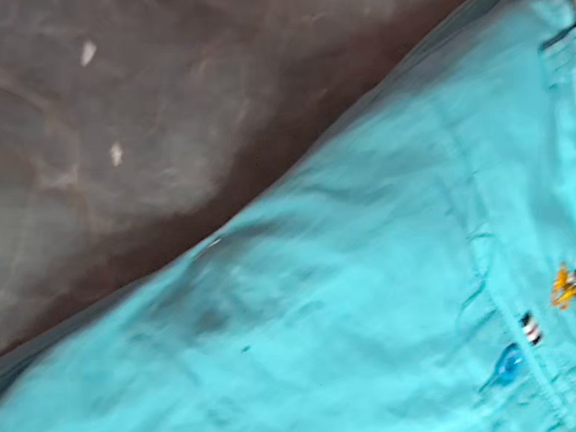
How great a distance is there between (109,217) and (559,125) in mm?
183

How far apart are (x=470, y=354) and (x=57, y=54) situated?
7.18 inches

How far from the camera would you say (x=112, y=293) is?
0.566 ft

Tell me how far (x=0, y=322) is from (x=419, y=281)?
14.1cm

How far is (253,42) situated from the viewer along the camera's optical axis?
0.589 feet

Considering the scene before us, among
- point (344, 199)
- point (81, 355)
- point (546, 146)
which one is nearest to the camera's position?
point (81, 355)

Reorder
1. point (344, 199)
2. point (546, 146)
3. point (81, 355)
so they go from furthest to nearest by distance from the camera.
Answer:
point (546, 146) → point (344, 199) → point (81, 355)

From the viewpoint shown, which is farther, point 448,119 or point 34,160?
point 448,119

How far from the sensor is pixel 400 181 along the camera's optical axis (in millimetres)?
178

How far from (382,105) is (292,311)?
0.248ft

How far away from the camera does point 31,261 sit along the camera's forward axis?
0.537ft

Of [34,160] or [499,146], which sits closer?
[34,160]

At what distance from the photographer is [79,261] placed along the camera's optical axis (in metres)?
0.169

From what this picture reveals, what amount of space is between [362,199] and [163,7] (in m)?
0.087

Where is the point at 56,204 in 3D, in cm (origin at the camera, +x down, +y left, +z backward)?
(-0.3, 7.1, -16.4)

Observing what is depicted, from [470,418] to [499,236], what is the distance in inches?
3.04

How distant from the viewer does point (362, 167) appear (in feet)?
0.574

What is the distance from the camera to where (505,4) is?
7.62 inches

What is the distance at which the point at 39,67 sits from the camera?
0.158 m

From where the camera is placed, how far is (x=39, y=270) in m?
0.165

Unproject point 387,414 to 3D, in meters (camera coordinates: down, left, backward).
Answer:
(0.074, -0.040, -0.189)

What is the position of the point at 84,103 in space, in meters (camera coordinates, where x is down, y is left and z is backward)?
(-0.032, 0.062, -0.164)

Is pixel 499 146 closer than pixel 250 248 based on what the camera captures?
No
